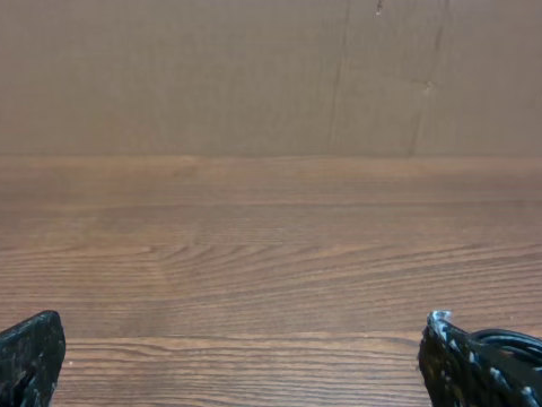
The distance between the lens and point (420, 154) is 0.65 m.
Point (500, 285) lies at a distance from point (375, 313) of about 0.14 m.
From the viewpoint of this photo, point (340, 46) is 0.55 m away.
The distance from the camera to point (78, 174) is 0.53 m.
Point (375, 313) appears at a camera distance of 0.33 m.
Of point (209, 221) and point (500, 285), the one with the larger depth is point (209, 221).
As the crow flies, point (340, 46) to point (492, 219) is 0.32 m.
